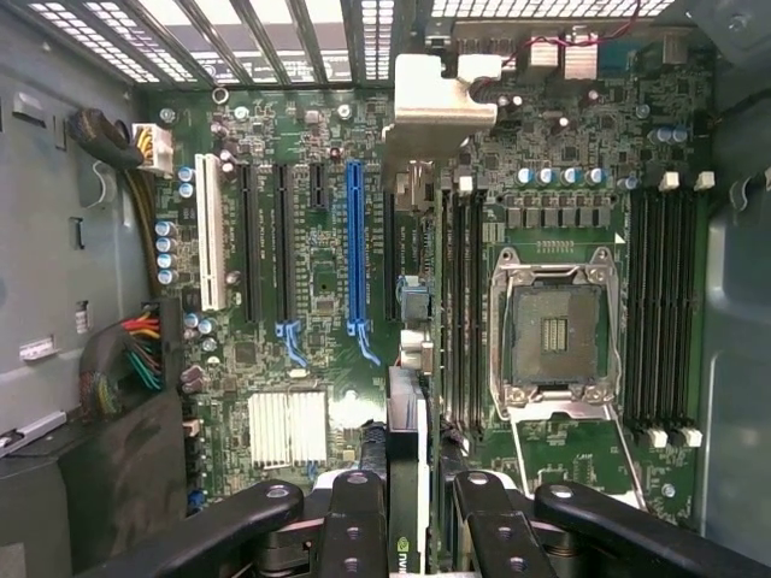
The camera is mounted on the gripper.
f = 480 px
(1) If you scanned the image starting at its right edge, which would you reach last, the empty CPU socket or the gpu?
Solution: the gpu
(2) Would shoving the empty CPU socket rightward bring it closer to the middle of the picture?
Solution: no
